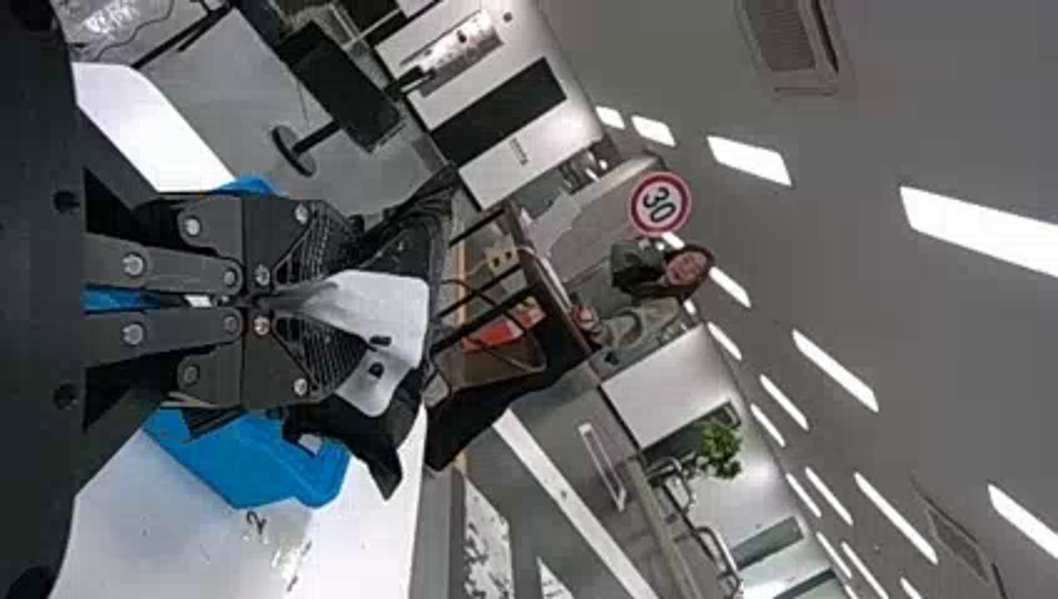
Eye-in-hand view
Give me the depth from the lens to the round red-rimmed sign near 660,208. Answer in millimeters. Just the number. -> 3974
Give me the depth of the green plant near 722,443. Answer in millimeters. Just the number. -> 7439
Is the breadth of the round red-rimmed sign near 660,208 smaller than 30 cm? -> no
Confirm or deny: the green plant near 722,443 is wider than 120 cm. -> no
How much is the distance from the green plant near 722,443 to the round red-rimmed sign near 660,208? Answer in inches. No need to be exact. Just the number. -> 184
